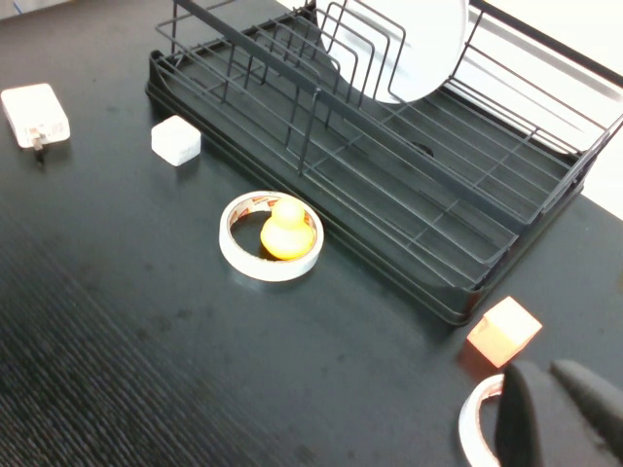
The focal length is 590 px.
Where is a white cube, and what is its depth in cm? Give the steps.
Location: (176, 140)
Edge pixels: (155, 125), (195, 155)
Span in pixels = sqrt((195 - 155)**2 + (155 - 125)**2) = 50 px
True span ~ 4.7 cm
Distance = focal length * true span / span in pixels = 590 * 4.7 / 50 = 55.5 cm
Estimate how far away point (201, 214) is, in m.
0.551
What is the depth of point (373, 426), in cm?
45.1
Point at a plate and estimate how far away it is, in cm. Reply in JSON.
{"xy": [431, 26], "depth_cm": 66.1}
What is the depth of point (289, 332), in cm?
48.9
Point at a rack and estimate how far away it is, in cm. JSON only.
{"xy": [362, 158], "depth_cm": 65.0}
